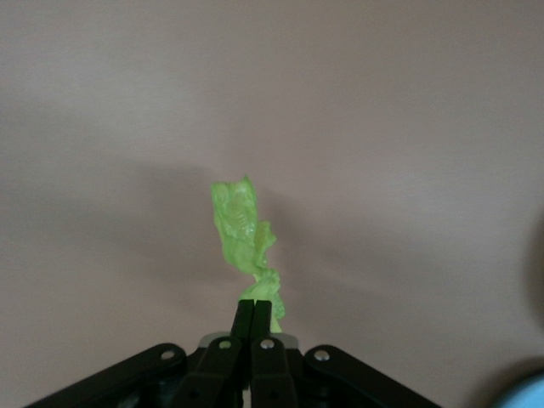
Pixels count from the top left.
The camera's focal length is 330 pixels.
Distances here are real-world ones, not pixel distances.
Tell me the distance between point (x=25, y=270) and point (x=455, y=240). 40.3 cm.
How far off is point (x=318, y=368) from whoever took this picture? 10.4 cm.
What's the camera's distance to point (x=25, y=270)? 29.1 cm.
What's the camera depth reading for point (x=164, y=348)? 11.2 cm.
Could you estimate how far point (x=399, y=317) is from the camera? 32.9 cm.
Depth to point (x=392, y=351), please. 33.3 cm.
